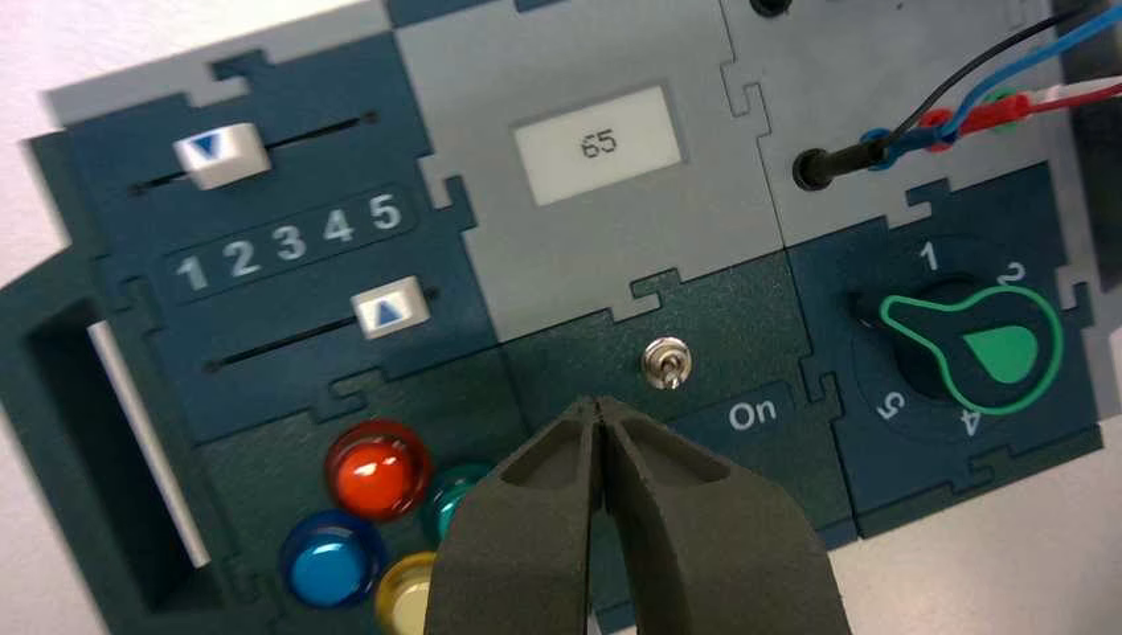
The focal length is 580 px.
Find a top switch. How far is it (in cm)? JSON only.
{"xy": [663, 364], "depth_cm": 18.7}
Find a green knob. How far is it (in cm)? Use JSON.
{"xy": [982, 351], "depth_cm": 17.8}
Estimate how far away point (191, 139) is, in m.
0.152
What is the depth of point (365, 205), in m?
0.173
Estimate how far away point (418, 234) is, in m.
0.176
